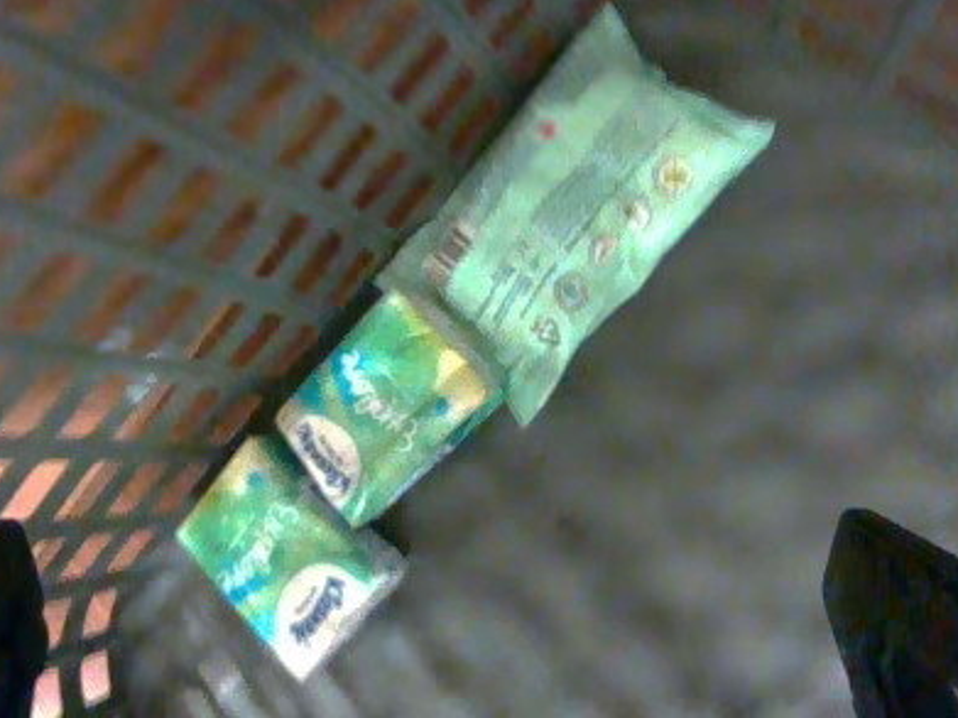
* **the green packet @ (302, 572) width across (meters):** 0.051
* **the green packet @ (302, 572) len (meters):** 0.077
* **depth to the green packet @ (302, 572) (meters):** 0.287
